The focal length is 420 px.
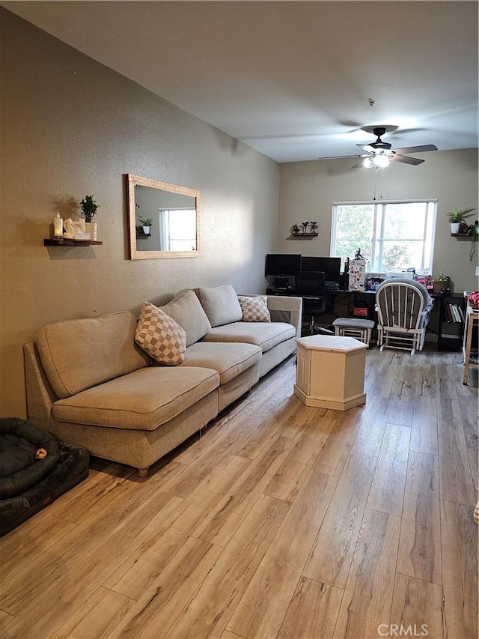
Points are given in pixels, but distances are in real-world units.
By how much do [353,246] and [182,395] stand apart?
4.67 meters

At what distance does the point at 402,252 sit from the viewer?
611 centimetres

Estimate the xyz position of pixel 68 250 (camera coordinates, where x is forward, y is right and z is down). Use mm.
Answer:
(2867, -1181, -475)

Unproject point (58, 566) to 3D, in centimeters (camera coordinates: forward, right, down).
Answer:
(175, -77, 104)

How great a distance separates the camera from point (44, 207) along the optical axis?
8.75 ft

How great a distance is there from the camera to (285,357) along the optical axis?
4.78m

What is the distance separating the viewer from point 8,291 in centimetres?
248

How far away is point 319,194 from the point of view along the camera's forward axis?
253 inches

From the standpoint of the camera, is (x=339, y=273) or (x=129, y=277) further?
(x=339, y=273)

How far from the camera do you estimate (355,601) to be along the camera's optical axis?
1.59 meters

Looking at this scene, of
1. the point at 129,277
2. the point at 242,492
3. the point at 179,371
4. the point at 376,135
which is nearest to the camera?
the point at 242,492

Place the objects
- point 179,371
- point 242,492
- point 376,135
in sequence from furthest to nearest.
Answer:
point 376,135, point 179,371, point 242,492

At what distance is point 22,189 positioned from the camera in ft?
8.24

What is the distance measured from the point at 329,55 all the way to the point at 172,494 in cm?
301

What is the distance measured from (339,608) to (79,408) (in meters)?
1.65

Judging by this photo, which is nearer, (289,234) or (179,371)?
(179,371)

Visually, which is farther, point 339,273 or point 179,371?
point 339,273

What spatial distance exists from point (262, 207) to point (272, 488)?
4621mm

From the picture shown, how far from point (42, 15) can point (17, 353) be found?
1.97 m

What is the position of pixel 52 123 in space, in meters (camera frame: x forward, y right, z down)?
(2.68, -1.21, -1.27)

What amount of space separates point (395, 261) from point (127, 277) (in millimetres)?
4249

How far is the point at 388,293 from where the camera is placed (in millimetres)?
5098

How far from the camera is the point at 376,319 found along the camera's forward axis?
6168mm
